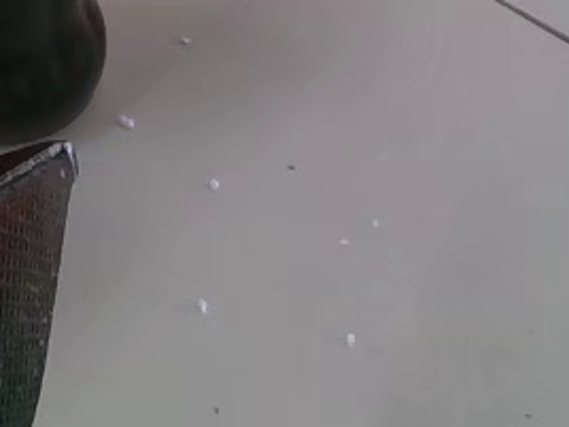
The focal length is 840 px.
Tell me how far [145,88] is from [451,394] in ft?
0.41

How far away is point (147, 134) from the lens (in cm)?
25.1

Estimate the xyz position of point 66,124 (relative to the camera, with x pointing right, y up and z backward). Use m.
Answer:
(-0.065, 0.027, -0.245)

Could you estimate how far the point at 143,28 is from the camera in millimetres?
270

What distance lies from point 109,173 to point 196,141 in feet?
0.09

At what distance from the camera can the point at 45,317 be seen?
0.09 metres

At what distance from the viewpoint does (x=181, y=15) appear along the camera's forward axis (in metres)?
0.28

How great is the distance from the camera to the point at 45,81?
225mm

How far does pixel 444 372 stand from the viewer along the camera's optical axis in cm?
23.2

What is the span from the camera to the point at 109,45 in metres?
0.26

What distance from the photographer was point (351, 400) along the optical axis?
0.23m

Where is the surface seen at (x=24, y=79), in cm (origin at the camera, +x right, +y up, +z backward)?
(-7.0, 3.6, -21.9)

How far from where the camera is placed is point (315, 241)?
24.5 cm

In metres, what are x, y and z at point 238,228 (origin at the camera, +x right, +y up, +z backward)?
(-0.013, -0.004, -0.243)
